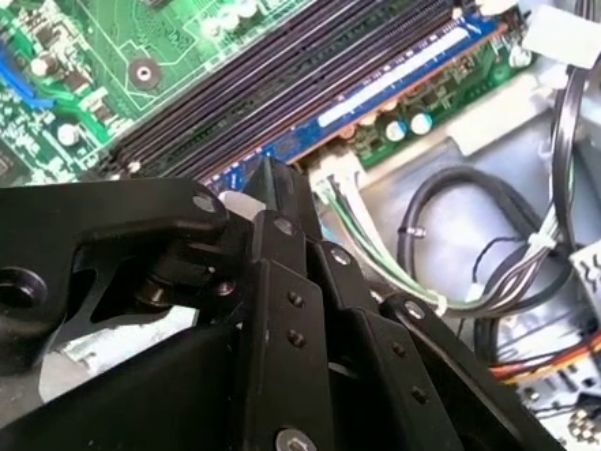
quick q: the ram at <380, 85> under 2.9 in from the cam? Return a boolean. false
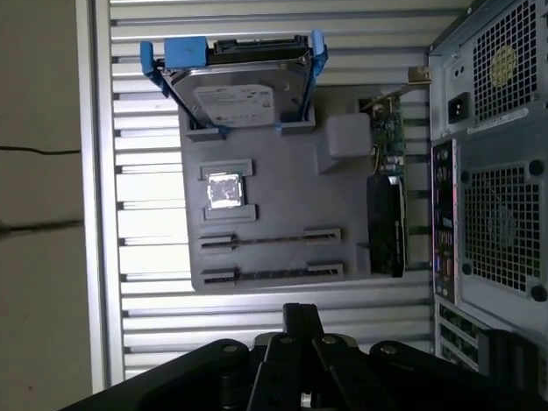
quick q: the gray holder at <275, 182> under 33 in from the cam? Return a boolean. true
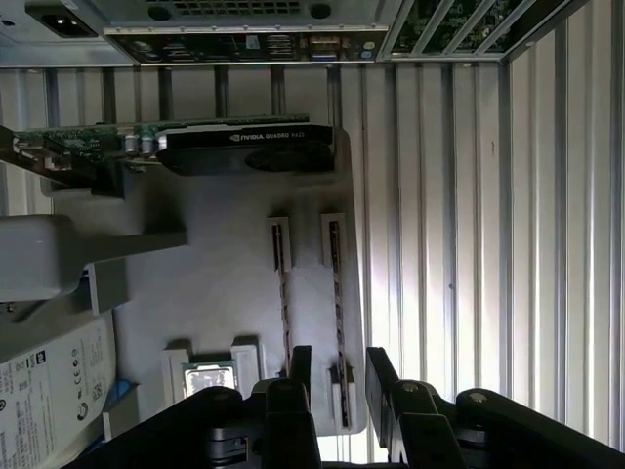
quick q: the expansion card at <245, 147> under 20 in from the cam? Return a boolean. true
